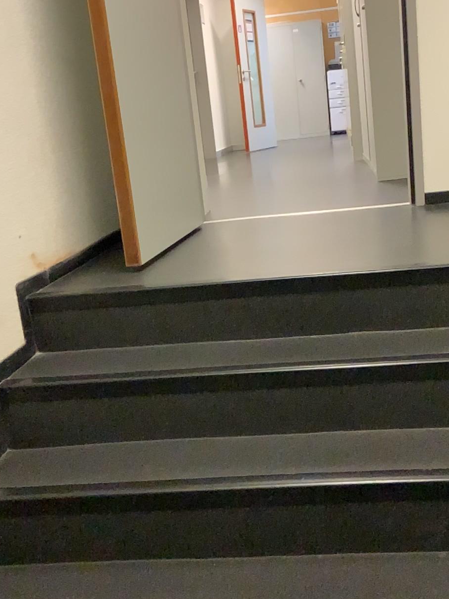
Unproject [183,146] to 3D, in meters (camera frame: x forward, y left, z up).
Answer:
(3.03, 0.16, 0.59)

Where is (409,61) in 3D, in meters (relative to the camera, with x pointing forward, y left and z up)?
(3.01, -0.72, 0.92)

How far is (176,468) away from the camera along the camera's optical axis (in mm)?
1809

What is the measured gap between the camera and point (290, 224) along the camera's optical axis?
3.02 meters

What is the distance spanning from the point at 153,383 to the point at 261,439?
0.99ft

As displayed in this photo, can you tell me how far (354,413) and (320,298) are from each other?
373 mm

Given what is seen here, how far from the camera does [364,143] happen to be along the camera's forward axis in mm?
4727

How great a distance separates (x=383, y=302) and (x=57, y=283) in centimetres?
95

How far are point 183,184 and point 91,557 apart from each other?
159 centimetres

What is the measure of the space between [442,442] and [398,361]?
0.75ft

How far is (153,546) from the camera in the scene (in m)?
1.76

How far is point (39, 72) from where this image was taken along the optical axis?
8.01 feet

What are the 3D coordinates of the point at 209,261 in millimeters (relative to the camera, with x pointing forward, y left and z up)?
(2485, 47, 119)

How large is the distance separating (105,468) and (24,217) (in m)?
0.81

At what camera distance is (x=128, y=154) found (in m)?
2.41

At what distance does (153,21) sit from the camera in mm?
2793

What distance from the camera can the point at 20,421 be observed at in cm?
202

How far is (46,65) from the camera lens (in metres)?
2.50
